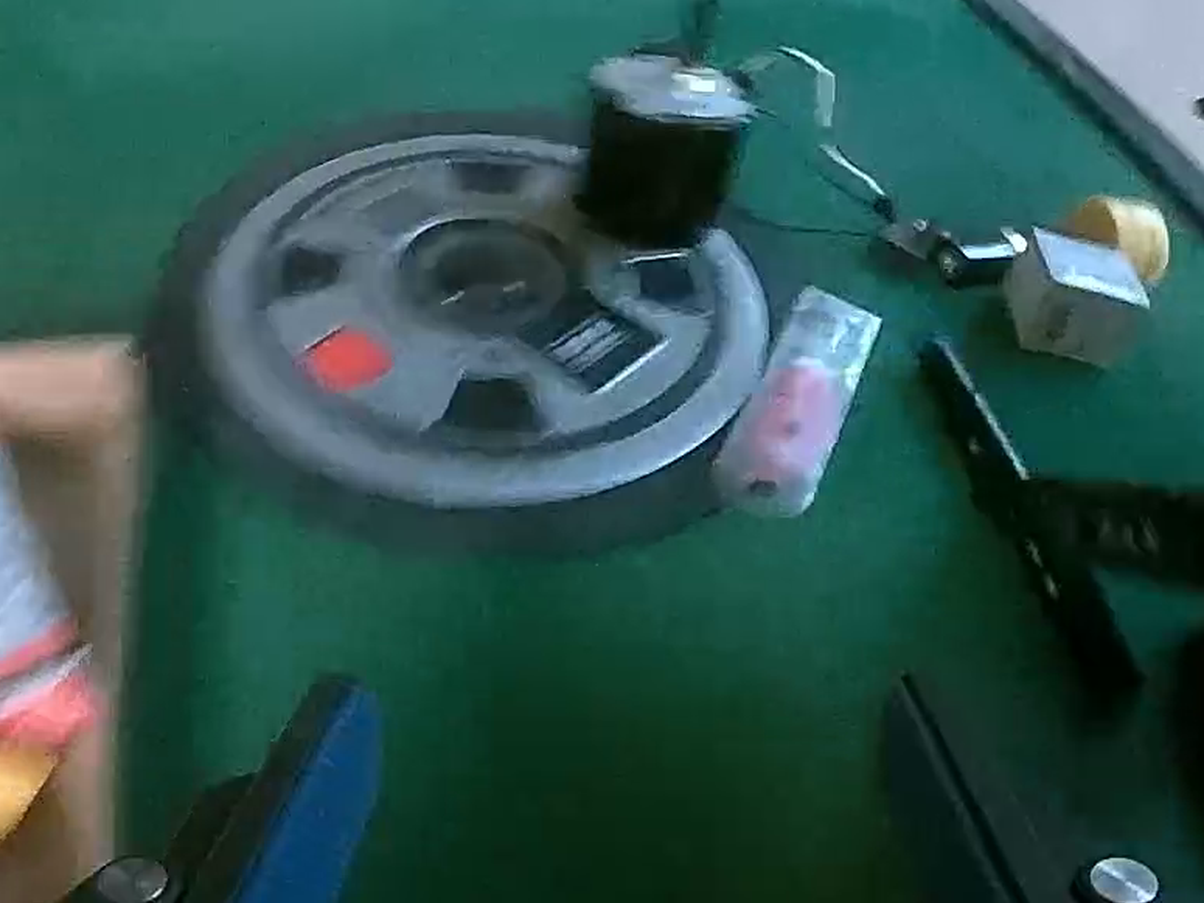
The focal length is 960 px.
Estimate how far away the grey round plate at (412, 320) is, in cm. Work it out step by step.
Actual size ≈ 19.0 cm
Edge pixels: (193, 320), (766, 320)
Size in the image = 766 - 193 = 573 px
Depth = focal length * actual size / size in the image = 960 * 19.0 / 573 = 31.8 cm
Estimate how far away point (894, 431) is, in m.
0.297
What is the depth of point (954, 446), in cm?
29.7
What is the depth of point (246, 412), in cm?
25.8
